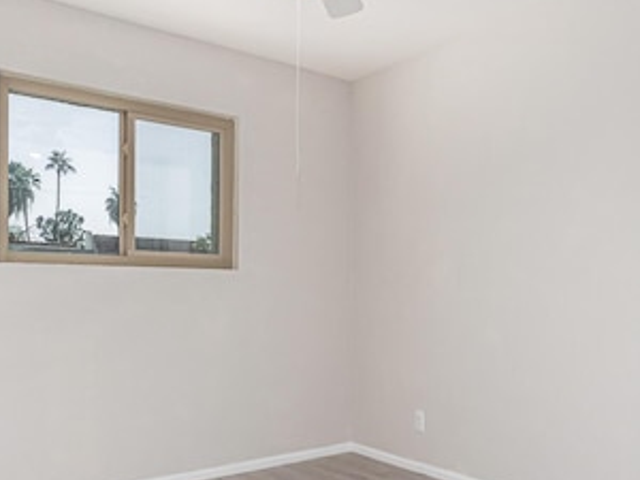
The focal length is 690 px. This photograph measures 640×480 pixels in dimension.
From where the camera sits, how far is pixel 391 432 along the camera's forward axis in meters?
4.13

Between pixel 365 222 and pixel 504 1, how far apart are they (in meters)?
1.62

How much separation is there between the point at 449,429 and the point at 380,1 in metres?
2.25

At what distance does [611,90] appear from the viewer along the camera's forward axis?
299 cm

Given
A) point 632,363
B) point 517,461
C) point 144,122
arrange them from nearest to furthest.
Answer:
point 632,363 < point 517,461 < point 144,122

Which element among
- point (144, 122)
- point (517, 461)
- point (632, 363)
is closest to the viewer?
point (632, 363)

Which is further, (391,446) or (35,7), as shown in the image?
(391,446)

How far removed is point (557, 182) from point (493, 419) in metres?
1.25

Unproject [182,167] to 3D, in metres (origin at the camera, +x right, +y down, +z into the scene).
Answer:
(-0.76, -0.39, 4.02)

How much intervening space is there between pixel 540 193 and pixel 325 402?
1961 millimetres

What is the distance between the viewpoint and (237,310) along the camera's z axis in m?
4.05

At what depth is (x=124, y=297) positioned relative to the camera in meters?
3.66

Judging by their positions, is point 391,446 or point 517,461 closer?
point 517,461

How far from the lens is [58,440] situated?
135 inches

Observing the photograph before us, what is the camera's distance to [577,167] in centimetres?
312

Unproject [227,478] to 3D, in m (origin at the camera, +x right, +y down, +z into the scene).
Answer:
(-0.51, 1.34, 3.85)

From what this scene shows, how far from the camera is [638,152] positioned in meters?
2.85

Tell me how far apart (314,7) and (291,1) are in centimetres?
12

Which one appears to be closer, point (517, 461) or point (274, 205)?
point (517, 461)

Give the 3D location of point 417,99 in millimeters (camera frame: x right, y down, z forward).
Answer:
(579, -815, 4077)

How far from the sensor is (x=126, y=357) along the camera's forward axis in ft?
11.9

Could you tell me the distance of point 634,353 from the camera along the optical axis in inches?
110

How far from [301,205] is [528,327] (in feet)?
5.50
